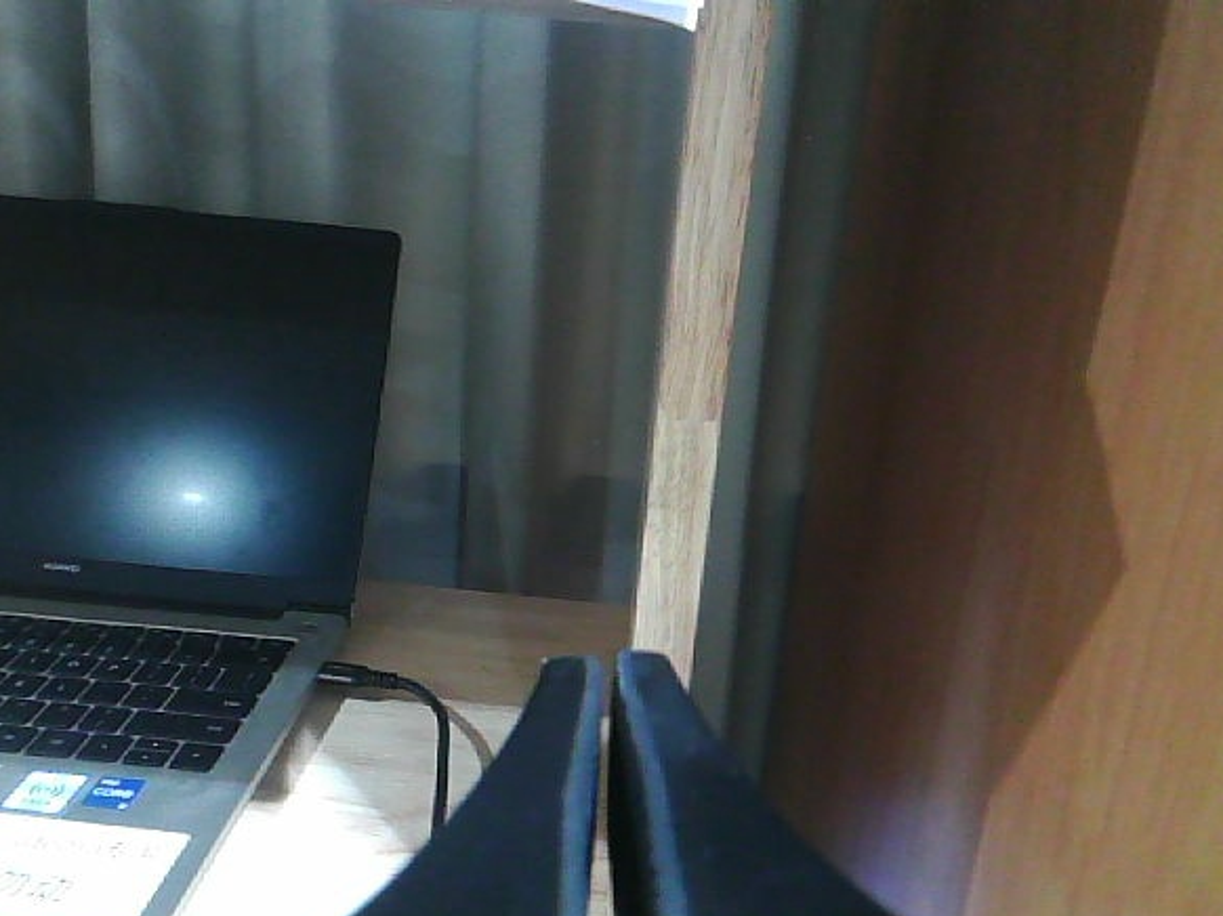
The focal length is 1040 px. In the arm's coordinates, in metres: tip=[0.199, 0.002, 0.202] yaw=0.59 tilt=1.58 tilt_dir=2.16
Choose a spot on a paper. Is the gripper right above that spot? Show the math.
Paper: at (59, 877)
Spot straight below the gripper: below the picture
Gap right in the picture ≈ -0.164 m
Gap up in the picture ≈ 0.187 m
Picture right, in the arm's axes = (cos(yaw), sin(yaw)) = (cos(0.59), sin(0.59)) = (0.831, 0.556)
Picture up, in the arm's axes = (-sin(yaw), cos(yaw)) = (-0.556, 0.831)
Move = gap right · picture right + gap up · picture up = -0.164 · (0.831, 0.556) + 0.187 · (-0.556, 0.831) = (-0.240, 0.064) m
New position = tip + move = (0.199, 0.002) + (-0.240, 0.064) = (-0.041, 0.066) m
Distance to move = √((-0.240)² + 0.064²) = 0.248 m
Lined up (within 0.02 m)? 0.248 ≥ 0.02, so no
